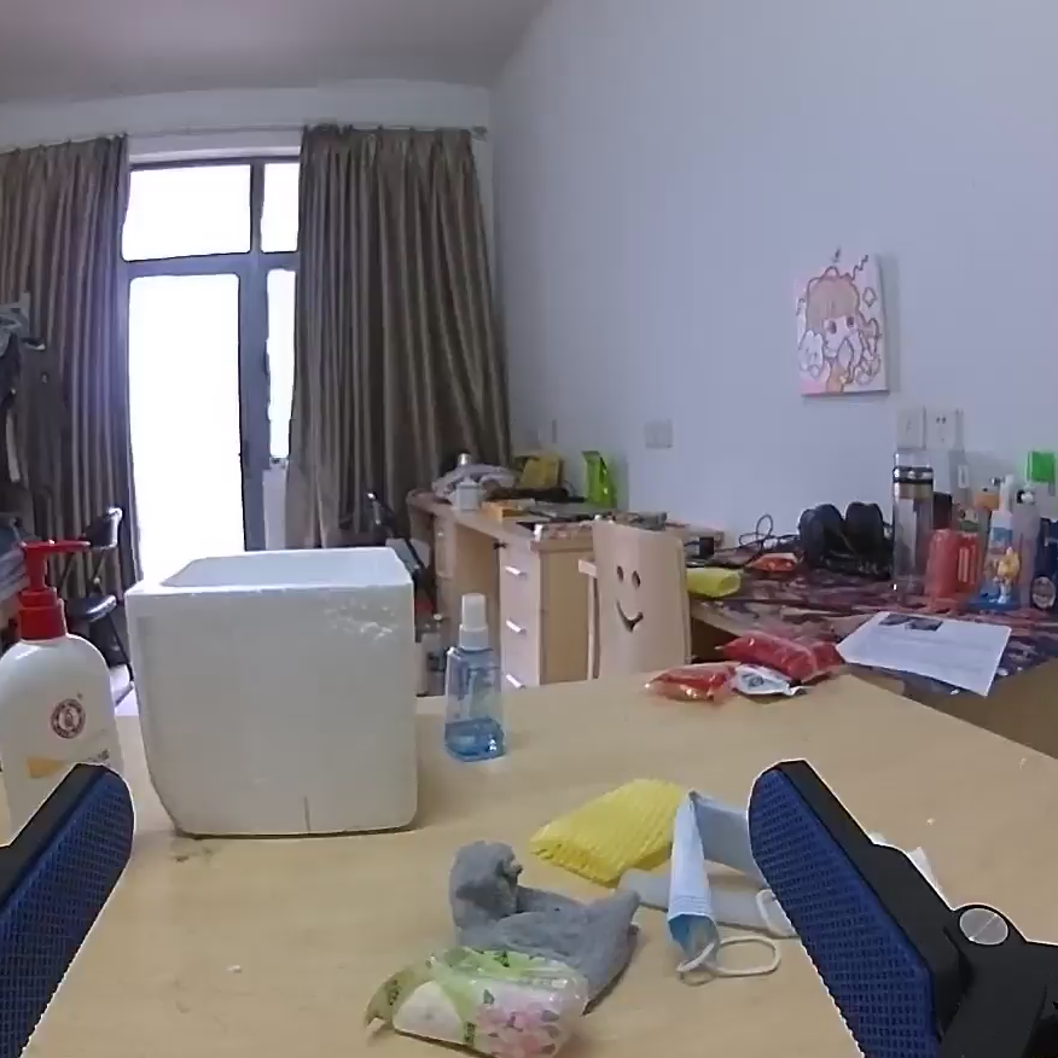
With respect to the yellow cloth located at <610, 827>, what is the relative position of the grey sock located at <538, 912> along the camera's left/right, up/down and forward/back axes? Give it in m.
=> 0.052 m left, 0.014 m down and 0.075 m back
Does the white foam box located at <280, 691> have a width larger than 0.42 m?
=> Nope
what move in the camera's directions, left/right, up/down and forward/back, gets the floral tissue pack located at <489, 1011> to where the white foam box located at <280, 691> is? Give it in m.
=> 0.111 m left, 0.092 m up and 0.178 m forward
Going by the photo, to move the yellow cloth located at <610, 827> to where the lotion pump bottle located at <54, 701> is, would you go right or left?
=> Left
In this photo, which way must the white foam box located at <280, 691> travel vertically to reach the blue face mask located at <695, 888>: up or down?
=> Down
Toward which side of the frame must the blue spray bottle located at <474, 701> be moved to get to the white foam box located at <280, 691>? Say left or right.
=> Left
